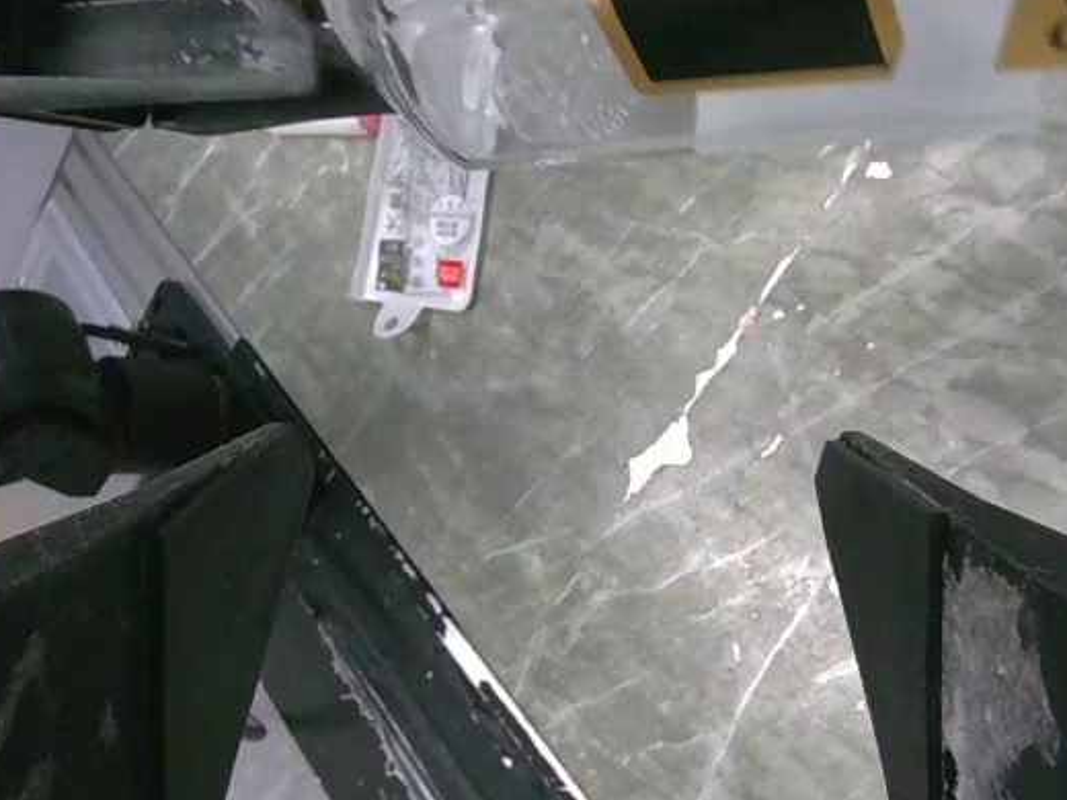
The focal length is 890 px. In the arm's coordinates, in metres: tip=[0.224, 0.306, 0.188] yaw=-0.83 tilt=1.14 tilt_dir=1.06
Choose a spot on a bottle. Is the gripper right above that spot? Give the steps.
Bottle: pixel (596, 3)
Going straight down, the gripper lands at: (891, 471)
Gap right in the picture ≈ 0.009 m (as if seen from straight overhead; perspective puts the point's pixel left of the landing spot)
Gap up in the picture ≈ 0.077 m
Picture right, in the arm's axes = (cos(yaw), sin(yaw)) = (cos(-0.83), sin(-0.83)) = (0.675, -0.738)
Picture up, in the arm's axes = (-sin(yaw), cos(yaw)) = (0.738, 0.675)
Move = gap right × picture right + gap up × picture up = 0.009 × (0.675, -0.738) + 0.077 × (0.738, 0.675) = (0.063, 0.045) m
Target = tip + move = (0.224, 0.306) + (0.063, 0.045) = (0.287, 0.351) m
Distance to move = √(0.063² + 0.045²) = 0.077 m
Lined up (within 0.02 m)? 0.077 ≥ 0.02, so no
